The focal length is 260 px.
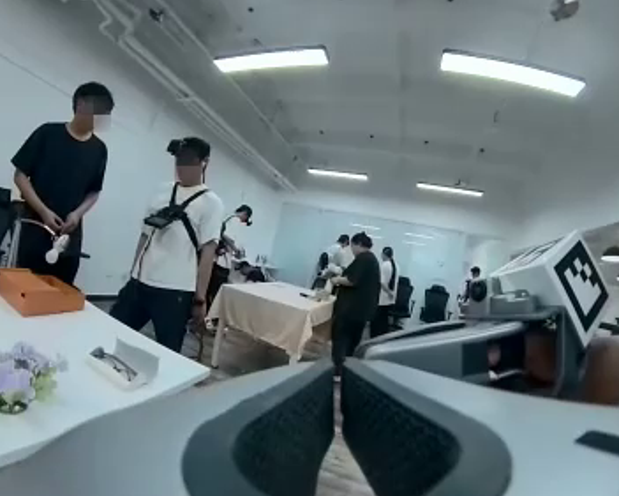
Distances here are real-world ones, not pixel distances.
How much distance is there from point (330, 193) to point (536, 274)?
6.00 meters

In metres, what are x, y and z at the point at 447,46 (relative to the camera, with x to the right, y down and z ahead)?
(1.510, -2.228, 2.229)

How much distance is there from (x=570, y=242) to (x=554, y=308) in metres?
0.05

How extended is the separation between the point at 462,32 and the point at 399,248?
163.09 inches

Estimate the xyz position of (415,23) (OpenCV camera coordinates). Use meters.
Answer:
(1.075, -2.328, 2.068)

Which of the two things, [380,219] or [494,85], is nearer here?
[494,85]

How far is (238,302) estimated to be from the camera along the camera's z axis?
86.03 inches

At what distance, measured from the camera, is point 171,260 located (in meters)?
1.31

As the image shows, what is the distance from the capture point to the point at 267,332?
2.06 meters

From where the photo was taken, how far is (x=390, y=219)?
5.55 m

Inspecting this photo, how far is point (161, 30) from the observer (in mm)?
2371

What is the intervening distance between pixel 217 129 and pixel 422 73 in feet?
10.28

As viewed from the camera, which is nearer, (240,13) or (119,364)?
(119,364)

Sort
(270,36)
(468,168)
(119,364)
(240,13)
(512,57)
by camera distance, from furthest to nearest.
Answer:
(468,168) → (270,36) → (240,13) → (512,57) → (119,364)

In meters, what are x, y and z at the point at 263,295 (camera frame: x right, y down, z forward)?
(-0.379, 0.394, 2.171)

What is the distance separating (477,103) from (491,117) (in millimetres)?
423

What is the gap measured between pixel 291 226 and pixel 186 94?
3728mm

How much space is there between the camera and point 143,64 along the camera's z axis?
230.0 centimetres

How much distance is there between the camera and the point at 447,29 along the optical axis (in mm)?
1999

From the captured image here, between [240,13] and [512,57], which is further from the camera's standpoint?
[240,13]

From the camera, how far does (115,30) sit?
182.9cm

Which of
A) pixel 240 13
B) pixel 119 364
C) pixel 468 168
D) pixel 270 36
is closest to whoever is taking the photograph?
pixel 119 364

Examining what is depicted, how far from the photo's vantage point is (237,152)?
4.83 m
